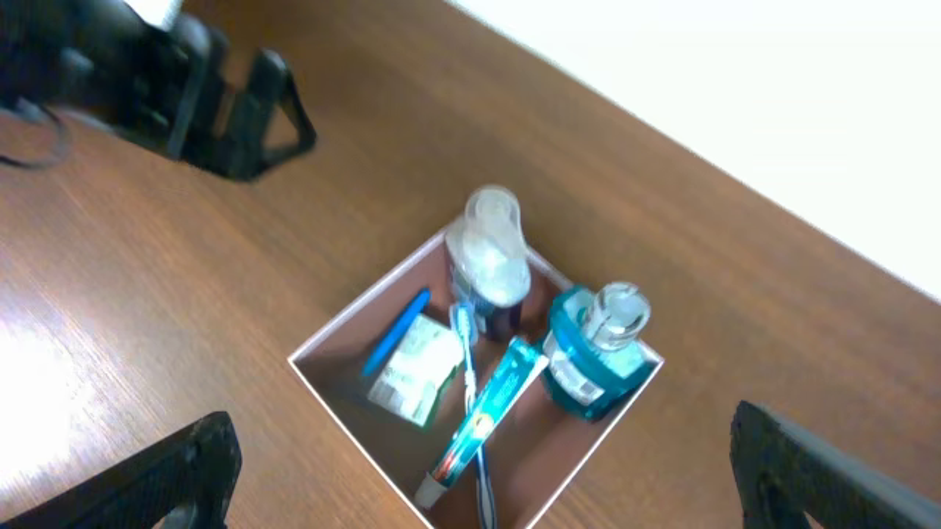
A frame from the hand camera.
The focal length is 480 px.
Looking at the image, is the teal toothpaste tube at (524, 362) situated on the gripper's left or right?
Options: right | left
right
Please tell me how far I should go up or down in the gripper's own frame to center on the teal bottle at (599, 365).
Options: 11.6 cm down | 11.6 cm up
11.6 cm down
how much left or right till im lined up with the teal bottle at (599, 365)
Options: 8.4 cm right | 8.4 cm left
8.4 cm right
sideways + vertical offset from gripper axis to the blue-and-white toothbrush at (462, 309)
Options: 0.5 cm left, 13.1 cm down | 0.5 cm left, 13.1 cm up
0.5 cm left, 13.1 cm down
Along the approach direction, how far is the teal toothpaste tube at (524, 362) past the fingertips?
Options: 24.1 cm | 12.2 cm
24.1 cm
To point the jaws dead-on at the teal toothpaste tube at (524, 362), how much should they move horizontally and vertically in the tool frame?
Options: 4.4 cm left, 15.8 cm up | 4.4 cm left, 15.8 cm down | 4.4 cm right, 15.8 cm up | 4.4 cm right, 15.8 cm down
4.4 cm right, 15.8 cm down
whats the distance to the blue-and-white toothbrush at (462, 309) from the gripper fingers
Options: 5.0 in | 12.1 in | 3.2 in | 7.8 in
12.1 in
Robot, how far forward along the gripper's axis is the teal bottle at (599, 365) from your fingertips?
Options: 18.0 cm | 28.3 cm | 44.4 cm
18.0 cm
